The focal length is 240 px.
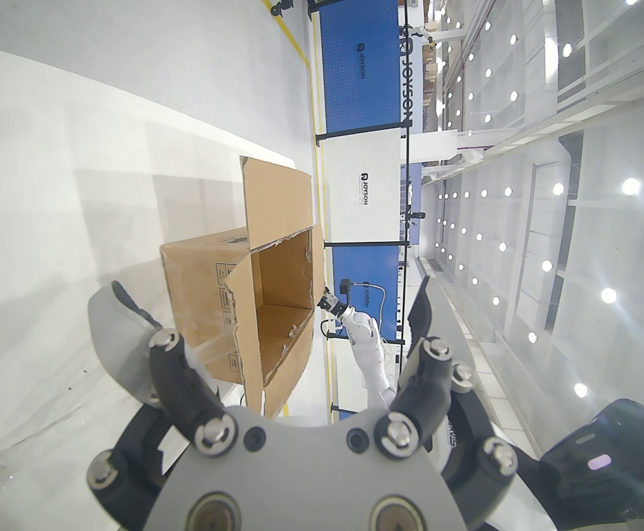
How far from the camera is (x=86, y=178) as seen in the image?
10.53 inches

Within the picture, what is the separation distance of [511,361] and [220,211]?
6.80 metres

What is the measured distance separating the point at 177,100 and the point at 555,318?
6.19 m

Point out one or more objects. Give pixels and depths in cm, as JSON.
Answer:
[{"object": "box", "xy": [200, 282], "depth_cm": 35.7}]

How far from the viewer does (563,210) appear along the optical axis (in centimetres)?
393.1

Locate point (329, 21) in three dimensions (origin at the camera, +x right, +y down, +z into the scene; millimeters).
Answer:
(271, -3052, 2771)

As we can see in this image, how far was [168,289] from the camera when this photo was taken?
38.8 cm

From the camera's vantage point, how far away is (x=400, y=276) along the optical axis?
11.295 ft

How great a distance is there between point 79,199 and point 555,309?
619.8 cm

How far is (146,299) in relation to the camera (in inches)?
13.82

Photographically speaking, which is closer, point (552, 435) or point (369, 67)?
point (369, 67)

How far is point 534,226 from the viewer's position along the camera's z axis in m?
4.54

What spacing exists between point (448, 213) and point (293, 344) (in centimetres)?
756.9

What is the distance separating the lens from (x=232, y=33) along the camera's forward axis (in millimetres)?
1462

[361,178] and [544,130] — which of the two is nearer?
[361,178]

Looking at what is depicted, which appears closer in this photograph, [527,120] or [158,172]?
[158,172]

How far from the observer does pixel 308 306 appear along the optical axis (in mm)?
661

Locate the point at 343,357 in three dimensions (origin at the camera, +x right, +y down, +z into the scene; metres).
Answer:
(0.589, 1.435, 3.921)
